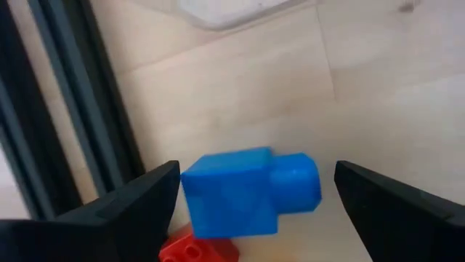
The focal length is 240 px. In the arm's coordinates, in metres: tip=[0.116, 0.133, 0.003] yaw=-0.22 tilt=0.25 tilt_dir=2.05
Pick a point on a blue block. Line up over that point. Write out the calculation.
Blue block: at (247, 191)
Spot straight below the gripper: (256, 174)
Offset right in the image ≈ -0.002 m
Offset up in the image ≈ -0.003 m
Image right, in the arm's axes = (cos(yaw), sin(yaw)) = (cos(-0.22), sin(-0.22)) = (0.976, -0.218)
Image up, in the arm's axes = (-sin(yaw), cos(yaw)) = (0.218, 0.976)
Move = offset right × image right + offset up × image up = -0.002 × (0.976, -0.218) + (-0.003) × (0.218, 0.976) = (-0.003, -0.002) m
New position = tip + move = (0.116, 0.133) + (-0.003, -0.002) = (0.113, 0.131) m
Length of the move = √((-0.003)² + (-0.002)²) = 0.004 m
Lined up to begin with (within 0.02 m)? 0.004 < 0.02, so yes
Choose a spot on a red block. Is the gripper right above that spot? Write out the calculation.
Red block: at (197, 249)
Spot straight below the gripper: (256, 174)
Offset right in the image ≈ -0.029 m
Offset up in the image ≈ -0.041 m
Image right, in the arm's axes = (cos(yaw), sin(yaw)) = (cos(-0.22), sin(-0.22)) = (0.976, -0.218)
Image up, in the arm's axes = (-sin(yaw), cos(yaw)) = (0.218, 0.976)
Move = offset right × image right + offset up × image up = -0.029 × (0.976, -0.218) + (-0.041) × (0.218, 0.976) = (-0.037, -0.034) m
New position = tip + move = (0.116, 0.133) + (-0.037, -0.034) = (0.079, 0.099) m
Length of the move = √((-0.037)² + (-0.034)²) = 0.050 m
Lined up (within 0.02 m)? 0.050 ≥ 0.02, so no
